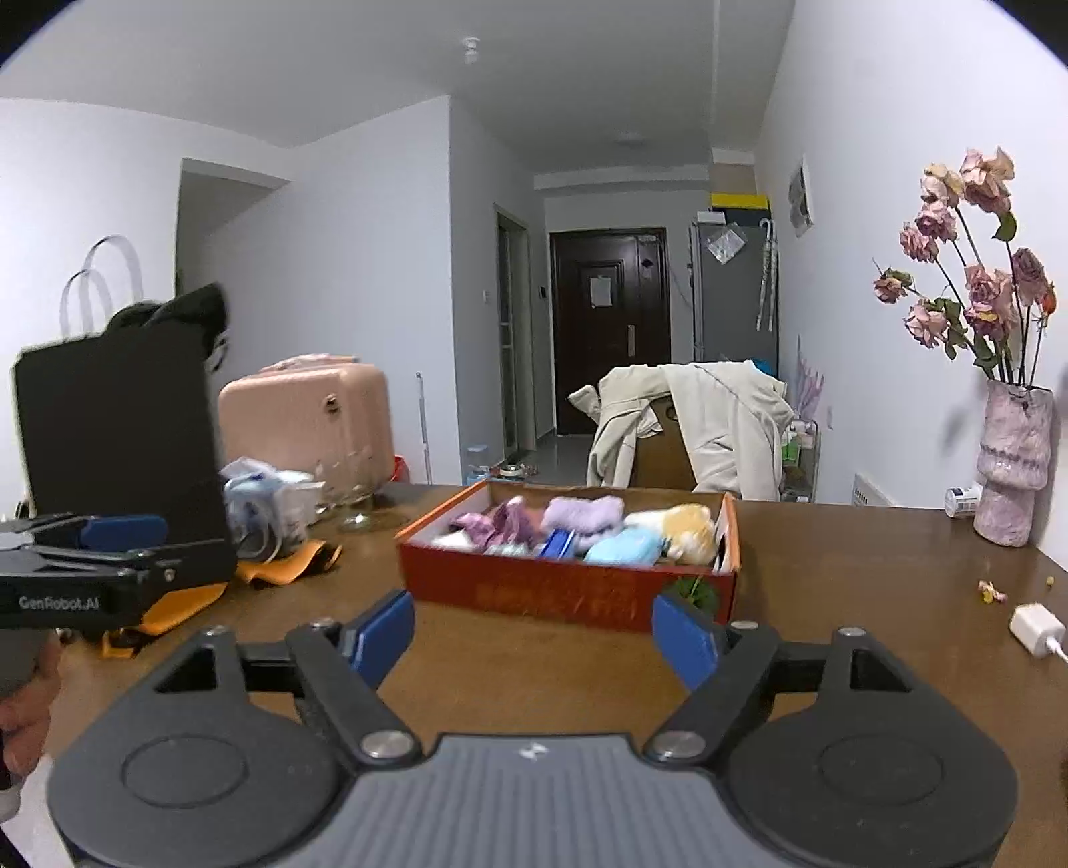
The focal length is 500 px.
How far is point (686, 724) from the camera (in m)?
0.06
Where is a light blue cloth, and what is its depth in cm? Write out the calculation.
Position in the image: (635, 547)
Endpoints: (593, 544), (662, 547)
Size in pixels = sqrt((662 - 593)^2 + (547 - 544)^2) = 69 px
Actual size ≈ 7.5 cm
Depth = focal length * actual size / size in pixels = 500 * 7.5 / 69 = 54.3 cm
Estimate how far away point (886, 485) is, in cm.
116.9
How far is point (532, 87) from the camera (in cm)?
240.4
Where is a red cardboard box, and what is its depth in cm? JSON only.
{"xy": [595, 595], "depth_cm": 42.5}
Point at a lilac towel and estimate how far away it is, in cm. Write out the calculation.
Position in the image: (584, 517)
Endpoints: (543, 516), (622, 515)
Size in pixels = sqrt((622 - 543)^2 + (516 - 515)^2) = 79 px
Actual size ≈ 9.3 cm
Depth = focal length * actual size / size in pixels = 500 * 9.3 / 79 = 58.9 cm
